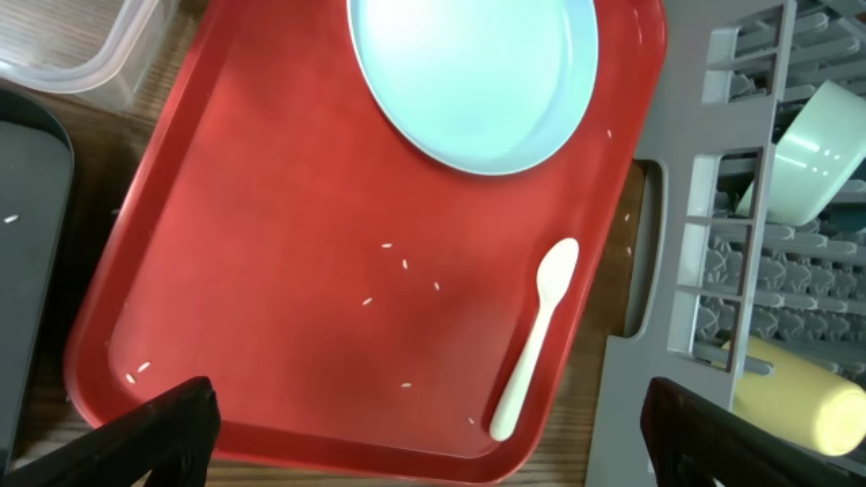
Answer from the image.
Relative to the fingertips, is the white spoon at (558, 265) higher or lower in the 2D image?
higher

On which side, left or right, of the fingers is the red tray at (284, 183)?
left

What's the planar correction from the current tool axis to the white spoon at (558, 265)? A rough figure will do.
9 cm to the right / 9 cm down

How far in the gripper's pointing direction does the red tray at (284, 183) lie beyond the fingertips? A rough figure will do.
about 17 cm

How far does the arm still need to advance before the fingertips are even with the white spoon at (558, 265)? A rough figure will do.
about 22 cm

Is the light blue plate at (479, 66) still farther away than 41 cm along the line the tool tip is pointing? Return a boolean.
false

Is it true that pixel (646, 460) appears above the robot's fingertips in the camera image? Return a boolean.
false

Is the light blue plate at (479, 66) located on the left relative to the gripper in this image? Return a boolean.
false

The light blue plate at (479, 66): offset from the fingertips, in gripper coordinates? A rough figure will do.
3 cm to the right / 5 cm up / 25 cm forward

